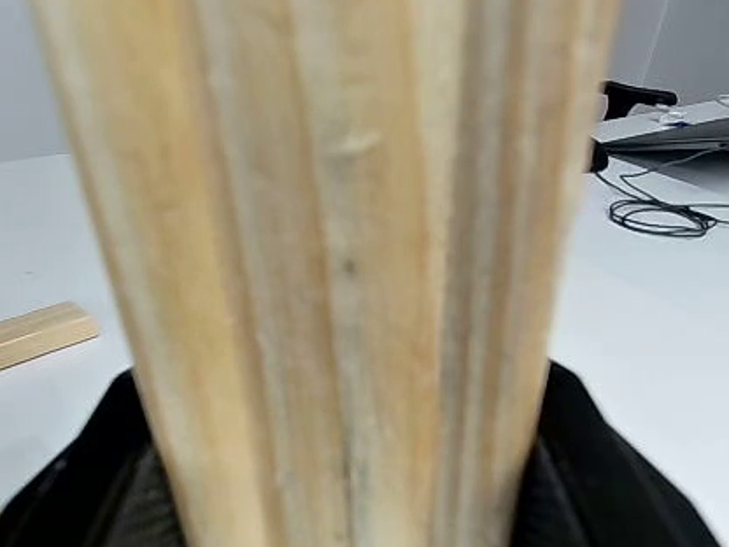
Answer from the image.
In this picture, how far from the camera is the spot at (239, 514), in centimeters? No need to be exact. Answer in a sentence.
The range from the camera to the spot at (239, 514) is 6 centimeters.
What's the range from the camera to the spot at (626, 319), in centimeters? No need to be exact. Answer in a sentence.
The camera is separated from the spot at (626, 319) by 44 centimeters.
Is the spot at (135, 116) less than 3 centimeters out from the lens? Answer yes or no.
no
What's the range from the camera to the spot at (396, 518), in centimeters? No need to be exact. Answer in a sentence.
The distance from the camera to the spot at (396, 518) is 6 centimeters.
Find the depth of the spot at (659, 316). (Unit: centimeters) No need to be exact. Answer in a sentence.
The spot at (659, 316) has a depth from the camera of 45 centimeters.
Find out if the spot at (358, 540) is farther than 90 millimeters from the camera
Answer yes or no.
no
